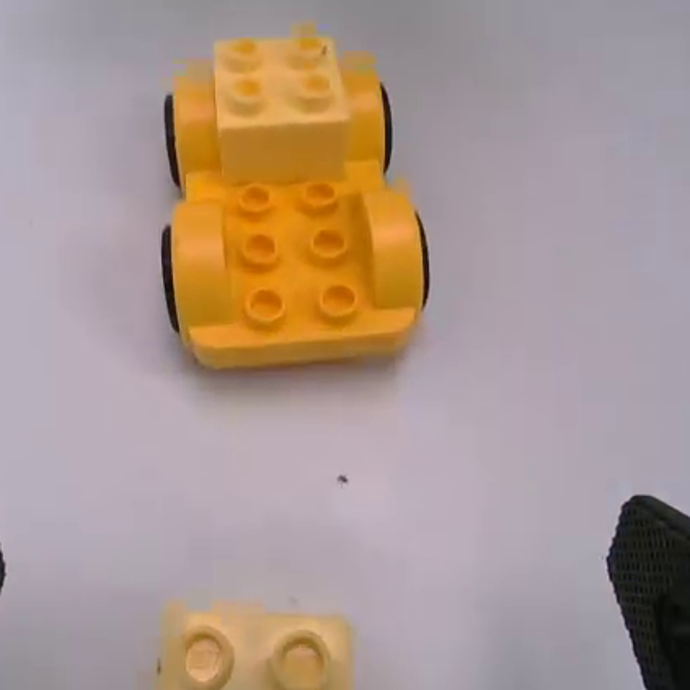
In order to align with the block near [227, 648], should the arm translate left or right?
left
